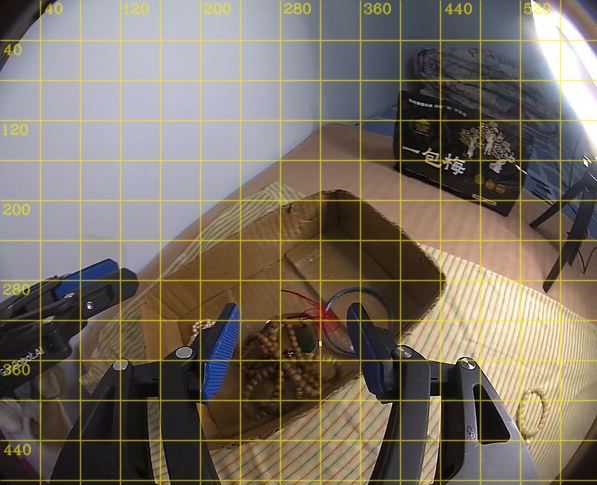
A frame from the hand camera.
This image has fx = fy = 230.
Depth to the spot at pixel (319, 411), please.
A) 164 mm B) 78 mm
A

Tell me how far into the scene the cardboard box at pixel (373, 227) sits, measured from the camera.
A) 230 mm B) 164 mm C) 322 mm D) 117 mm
A

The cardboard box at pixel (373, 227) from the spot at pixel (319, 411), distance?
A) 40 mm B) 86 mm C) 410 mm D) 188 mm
D

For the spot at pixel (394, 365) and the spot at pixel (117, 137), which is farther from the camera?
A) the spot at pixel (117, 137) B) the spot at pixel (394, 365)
A

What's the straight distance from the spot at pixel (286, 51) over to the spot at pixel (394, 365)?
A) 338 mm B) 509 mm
B

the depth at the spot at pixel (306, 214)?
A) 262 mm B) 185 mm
A

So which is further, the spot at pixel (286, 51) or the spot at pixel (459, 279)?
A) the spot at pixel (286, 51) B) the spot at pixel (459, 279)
A

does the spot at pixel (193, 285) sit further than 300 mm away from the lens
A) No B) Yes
A

